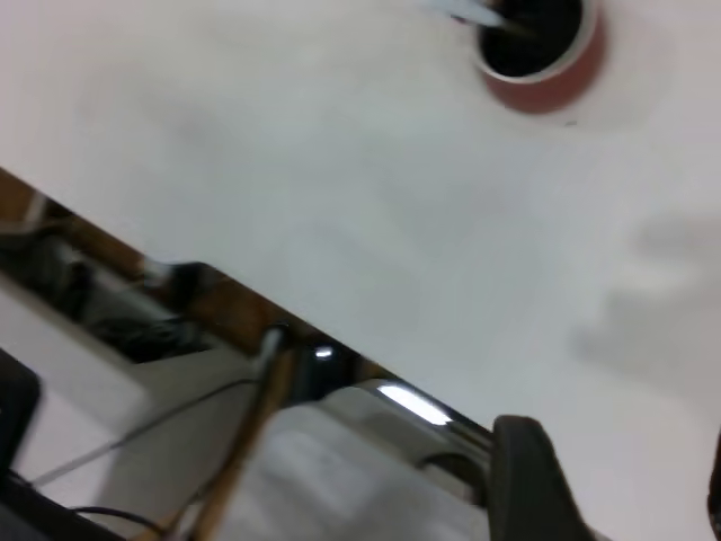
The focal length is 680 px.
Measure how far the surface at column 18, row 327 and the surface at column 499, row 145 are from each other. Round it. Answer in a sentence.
From the surface at column 18, row 327 to the surface at column 499, row 145 it is 65 cm.
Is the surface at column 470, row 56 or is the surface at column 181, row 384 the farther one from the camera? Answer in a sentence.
Looking at the surface at column 470, row 56 and the surface at column 181, row 384, the one further back is the surface at column 181, row 384.
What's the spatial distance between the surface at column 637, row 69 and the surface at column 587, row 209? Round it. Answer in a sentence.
The 3D distance between the surface at column 637, row 69 and the surface at column 587, row 209 comes to 11 cm.
